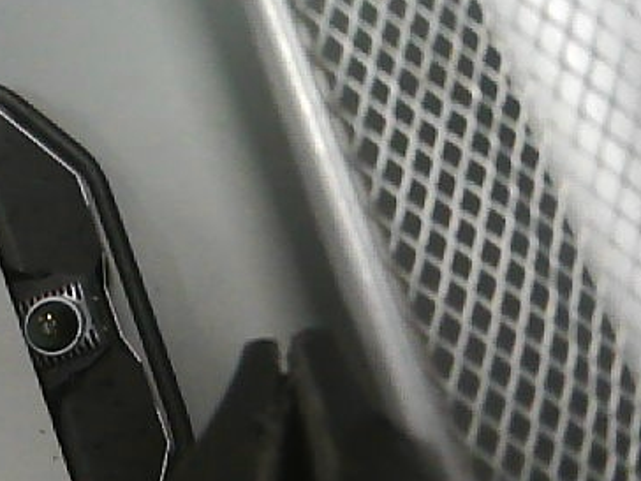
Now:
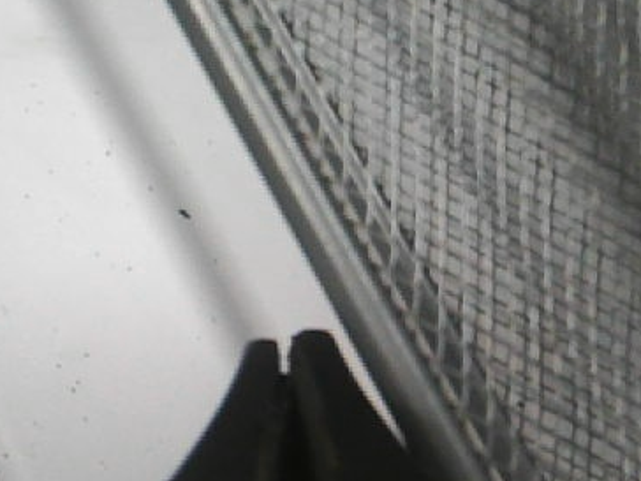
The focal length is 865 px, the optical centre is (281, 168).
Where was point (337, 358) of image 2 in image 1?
on the gripper
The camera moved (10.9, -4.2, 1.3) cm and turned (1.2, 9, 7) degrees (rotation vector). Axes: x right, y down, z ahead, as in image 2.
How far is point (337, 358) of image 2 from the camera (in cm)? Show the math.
In image 1: it moves with the camera, so can't triangulate
Estimated depth ≈ 10.4 cm
